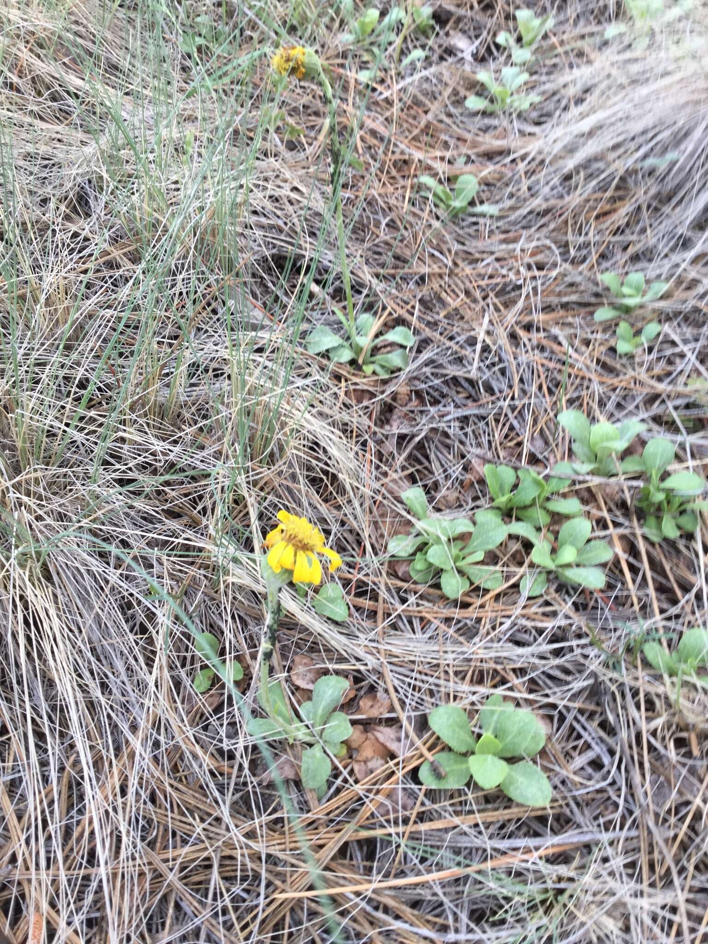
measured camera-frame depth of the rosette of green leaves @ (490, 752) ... 41.0 centimeters
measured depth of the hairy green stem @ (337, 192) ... 51.8 centimeters
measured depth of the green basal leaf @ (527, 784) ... 40.3 centimeters
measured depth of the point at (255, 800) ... 41.1 centimeters
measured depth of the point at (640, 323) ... 56.5 centimeters
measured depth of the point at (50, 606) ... 42.6 centimeters
